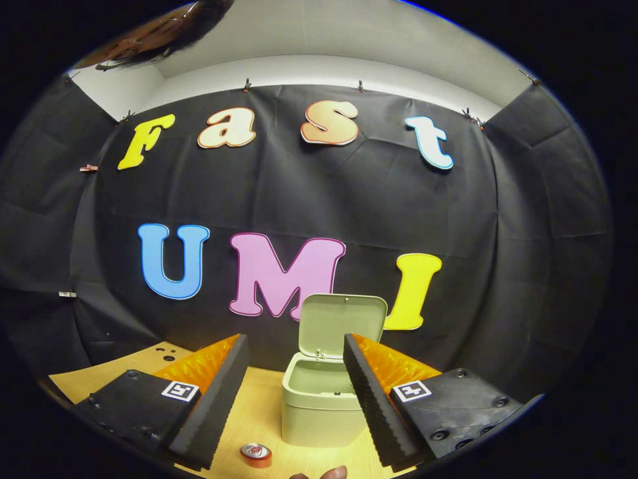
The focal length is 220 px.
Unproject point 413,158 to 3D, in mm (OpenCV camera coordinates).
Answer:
(335, -317, 640)

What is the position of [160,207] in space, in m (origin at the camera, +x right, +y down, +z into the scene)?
(-0.570, -0.143, 0.612)

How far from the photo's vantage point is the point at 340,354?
0.440 m

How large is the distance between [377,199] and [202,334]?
2.740 ft

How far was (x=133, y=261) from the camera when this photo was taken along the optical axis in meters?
0.591

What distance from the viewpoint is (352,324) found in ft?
1.425

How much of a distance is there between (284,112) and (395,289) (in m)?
0.793

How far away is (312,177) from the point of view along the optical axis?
637mm

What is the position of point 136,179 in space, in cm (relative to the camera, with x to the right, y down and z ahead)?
(-73.4, -29.8, 59.9)

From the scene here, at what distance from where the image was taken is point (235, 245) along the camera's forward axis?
24.28 inches

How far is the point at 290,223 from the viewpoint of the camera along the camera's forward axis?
2.050ft

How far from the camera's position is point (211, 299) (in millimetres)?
627

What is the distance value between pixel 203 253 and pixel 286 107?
0.680 meters

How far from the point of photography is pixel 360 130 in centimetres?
64.9

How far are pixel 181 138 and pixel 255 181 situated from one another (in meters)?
0.418

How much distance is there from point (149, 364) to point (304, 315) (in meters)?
0.714

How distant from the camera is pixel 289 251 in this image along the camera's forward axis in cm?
61.9

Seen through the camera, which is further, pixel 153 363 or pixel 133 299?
pixel 133 299

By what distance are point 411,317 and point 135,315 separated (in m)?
1.125
